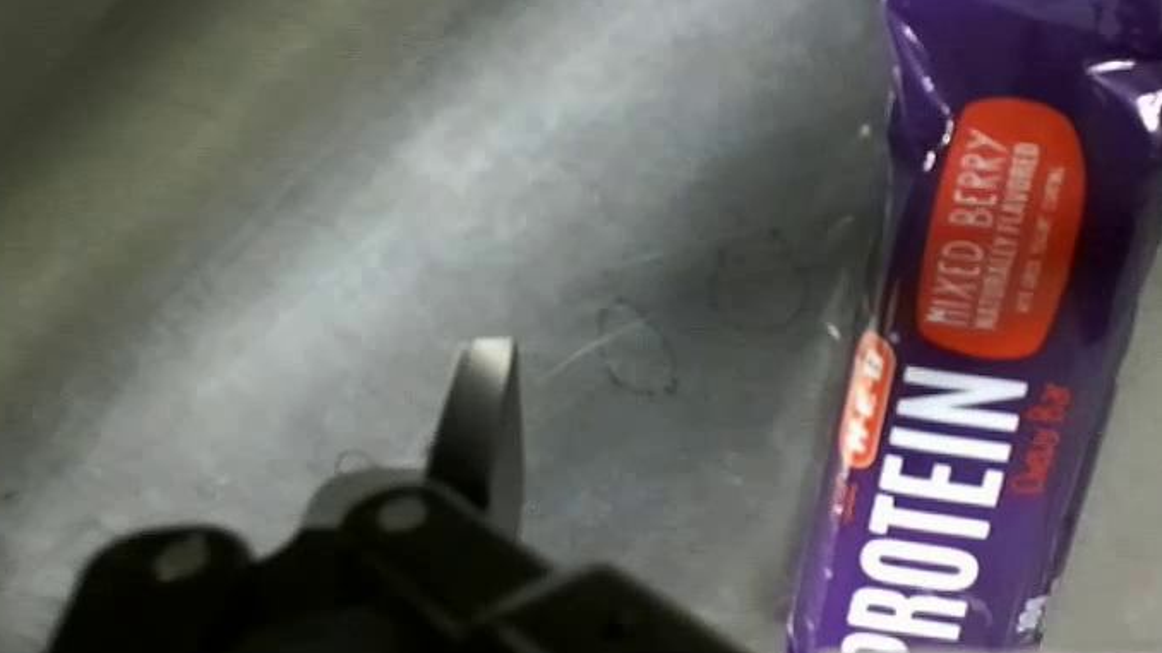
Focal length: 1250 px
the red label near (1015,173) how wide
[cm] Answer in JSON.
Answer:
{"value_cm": 1.9}
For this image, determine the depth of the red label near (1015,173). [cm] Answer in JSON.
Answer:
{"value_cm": 16.4}
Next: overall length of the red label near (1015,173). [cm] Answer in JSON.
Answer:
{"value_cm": 3.7}
